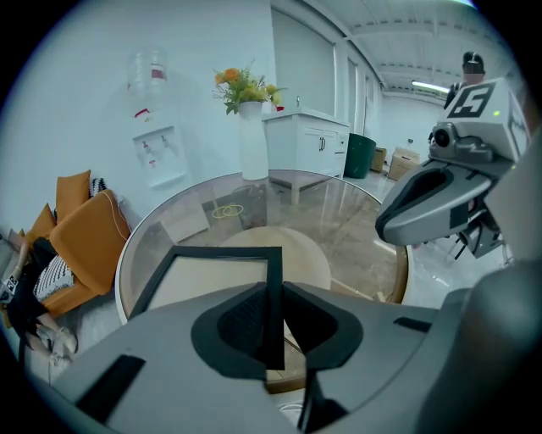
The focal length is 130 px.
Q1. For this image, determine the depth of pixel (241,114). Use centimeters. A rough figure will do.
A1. 30 centimeters, roughly.

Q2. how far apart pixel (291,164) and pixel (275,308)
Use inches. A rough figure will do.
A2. 41 inches or so.

